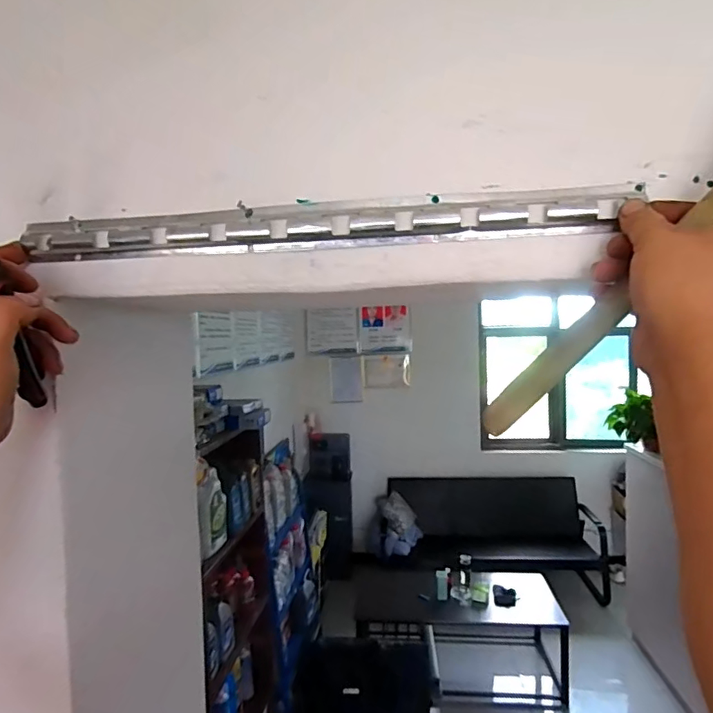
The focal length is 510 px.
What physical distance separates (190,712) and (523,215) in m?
0.751

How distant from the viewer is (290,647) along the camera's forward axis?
255.0cm

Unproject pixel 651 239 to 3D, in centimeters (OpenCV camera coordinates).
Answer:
(18.5, -7.3, 31.7)

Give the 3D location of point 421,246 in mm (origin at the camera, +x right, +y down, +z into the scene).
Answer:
(51, -87, 398)

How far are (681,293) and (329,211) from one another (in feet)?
0.811

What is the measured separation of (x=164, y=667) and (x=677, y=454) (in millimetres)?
672

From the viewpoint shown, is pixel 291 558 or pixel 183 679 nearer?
pixel 183 679

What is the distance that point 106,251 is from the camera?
1.381ft

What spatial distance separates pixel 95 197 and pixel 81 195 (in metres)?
0.011

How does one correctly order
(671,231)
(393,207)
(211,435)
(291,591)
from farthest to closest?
(291,591), (211,435), (393,207), (671,231)

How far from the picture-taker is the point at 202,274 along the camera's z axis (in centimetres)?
41.4

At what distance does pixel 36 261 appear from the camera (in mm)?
428

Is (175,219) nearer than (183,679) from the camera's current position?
Yes

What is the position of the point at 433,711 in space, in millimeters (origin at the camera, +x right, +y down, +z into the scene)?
(326, 1504, 2140)

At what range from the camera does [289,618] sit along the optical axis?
260.1 centimetres

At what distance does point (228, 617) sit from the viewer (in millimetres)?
1807

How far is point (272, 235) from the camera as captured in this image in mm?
403

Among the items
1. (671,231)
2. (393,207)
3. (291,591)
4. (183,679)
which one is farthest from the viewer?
(291,591)

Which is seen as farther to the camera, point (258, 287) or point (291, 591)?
point (291, 591)

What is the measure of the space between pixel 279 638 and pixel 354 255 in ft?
7.984

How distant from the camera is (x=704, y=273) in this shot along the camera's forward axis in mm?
289

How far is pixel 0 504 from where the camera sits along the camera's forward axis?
0.452 m

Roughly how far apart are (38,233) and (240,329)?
2295 millimetres
